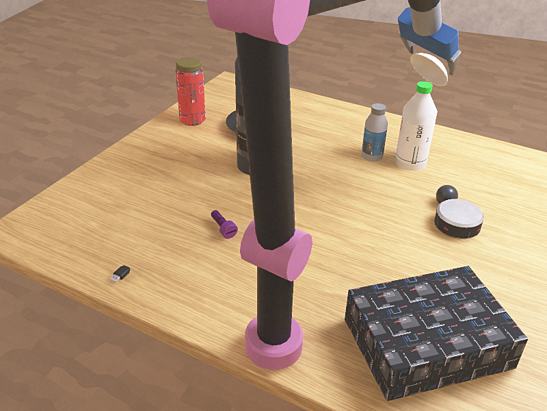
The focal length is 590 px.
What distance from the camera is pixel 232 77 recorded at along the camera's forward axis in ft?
5.333

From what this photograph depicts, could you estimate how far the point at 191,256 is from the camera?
1.028 metres

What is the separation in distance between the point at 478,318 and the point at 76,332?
1332 millimetres

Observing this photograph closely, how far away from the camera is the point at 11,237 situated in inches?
41.73

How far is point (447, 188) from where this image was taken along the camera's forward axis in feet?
3.732

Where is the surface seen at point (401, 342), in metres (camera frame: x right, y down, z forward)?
(0.172, 0.185, 0.797)

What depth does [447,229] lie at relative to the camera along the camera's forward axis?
1.075 meters

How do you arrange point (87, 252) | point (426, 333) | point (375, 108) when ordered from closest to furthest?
point (426, 333) < point (87, 252) < point (375, 108)

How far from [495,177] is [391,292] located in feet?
1.671

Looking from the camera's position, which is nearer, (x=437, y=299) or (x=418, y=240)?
(x=437, y=299)

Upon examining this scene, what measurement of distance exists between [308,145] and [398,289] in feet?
1.767

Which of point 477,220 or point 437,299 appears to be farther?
point 477,220

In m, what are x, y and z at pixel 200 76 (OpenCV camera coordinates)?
(-0.165, -0.292, 1.336)

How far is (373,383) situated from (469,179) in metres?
0.584

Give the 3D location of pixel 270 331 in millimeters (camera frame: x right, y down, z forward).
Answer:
(-4, 174, 813)

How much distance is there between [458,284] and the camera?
0.889 metres

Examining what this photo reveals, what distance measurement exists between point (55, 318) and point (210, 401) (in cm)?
58.8

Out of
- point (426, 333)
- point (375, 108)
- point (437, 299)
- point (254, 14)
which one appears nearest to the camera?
point (254, 14)

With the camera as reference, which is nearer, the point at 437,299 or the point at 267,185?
the point at 267,185

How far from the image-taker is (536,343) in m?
0.885

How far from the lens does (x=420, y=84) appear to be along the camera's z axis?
117.9cm

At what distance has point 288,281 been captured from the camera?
76.4 centimetres

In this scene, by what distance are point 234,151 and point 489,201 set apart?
54.8 cm
